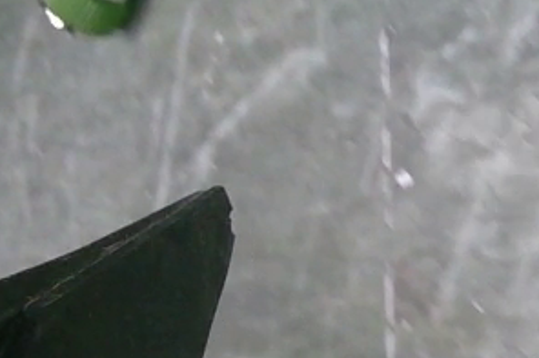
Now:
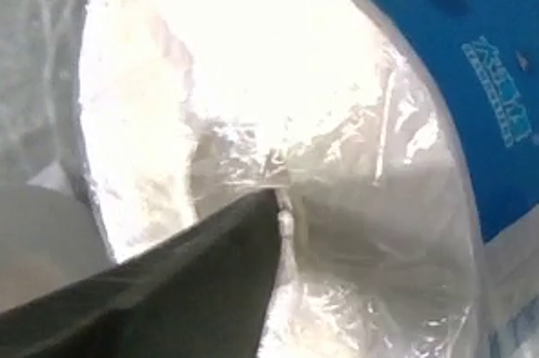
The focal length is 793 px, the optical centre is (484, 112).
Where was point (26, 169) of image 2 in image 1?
hidden
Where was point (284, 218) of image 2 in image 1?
moved
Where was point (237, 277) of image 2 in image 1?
on the gripper
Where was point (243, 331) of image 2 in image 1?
on the gripper
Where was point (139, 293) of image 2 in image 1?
on the gripper
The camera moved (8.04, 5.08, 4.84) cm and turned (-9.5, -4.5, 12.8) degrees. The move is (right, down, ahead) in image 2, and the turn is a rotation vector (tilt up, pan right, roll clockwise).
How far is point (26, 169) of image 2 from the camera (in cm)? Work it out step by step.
Same point in image 1: hidden, so can't triangulate
Depth by eye ≈ 42.4 cm
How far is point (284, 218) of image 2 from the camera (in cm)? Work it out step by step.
Same point in image 1: it moved, so can't triangulate
Depth by eye ≈ 14.7 cm
